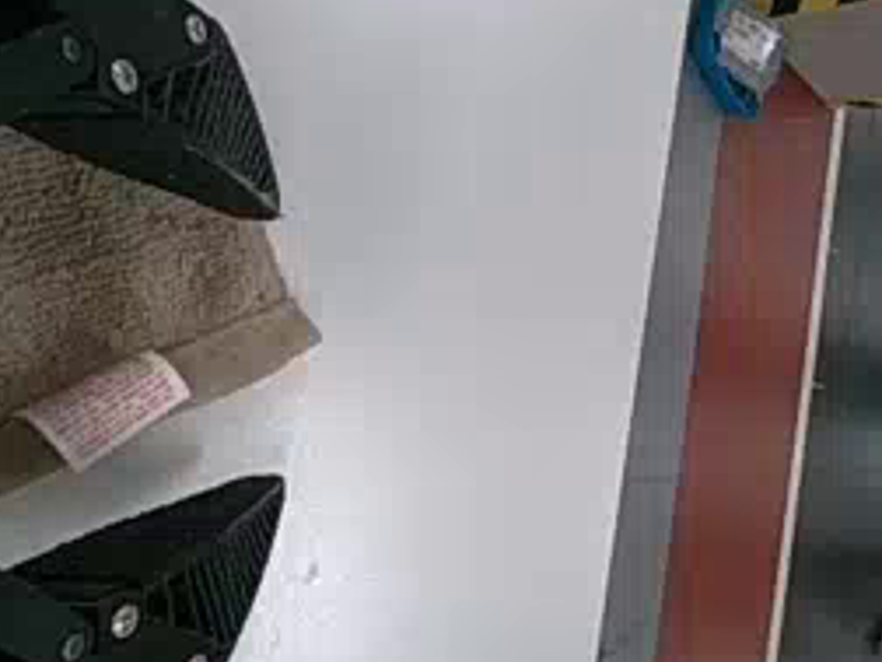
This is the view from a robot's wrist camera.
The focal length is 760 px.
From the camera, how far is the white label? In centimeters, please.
17.9 cm
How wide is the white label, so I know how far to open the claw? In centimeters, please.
1.7 cm
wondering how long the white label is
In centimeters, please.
3.2 cm
